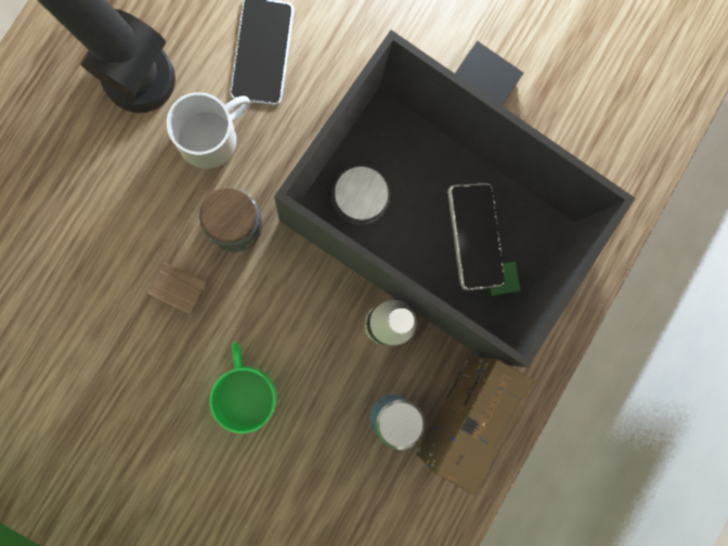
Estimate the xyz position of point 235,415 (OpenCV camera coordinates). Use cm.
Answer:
(-18.5, 20.5, 128.2)

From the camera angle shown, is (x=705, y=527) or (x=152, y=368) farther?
(x=152, y=368)

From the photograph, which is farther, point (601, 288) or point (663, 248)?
point (663, 248)

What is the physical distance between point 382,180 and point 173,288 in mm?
337

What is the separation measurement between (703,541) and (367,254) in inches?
19.93

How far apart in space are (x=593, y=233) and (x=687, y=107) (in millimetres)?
346

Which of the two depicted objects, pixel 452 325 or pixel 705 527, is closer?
pixel 705 527

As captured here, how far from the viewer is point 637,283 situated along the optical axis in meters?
1.674

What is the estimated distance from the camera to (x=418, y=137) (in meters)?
1.333

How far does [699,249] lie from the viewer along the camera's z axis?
1464 millimetres

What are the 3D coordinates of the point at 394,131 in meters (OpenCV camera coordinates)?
(0.047, -0.213, 1.331)

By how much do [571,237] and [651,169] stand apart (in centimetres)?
19.1

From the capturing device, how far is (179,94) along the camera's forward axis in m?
1.317

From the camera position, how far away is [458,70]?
129.6cm

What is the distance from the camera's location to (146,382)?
1.281m

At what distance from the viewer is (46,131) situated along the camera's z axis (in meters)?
1.299

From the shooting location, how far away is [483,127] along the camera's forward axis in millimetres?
1204
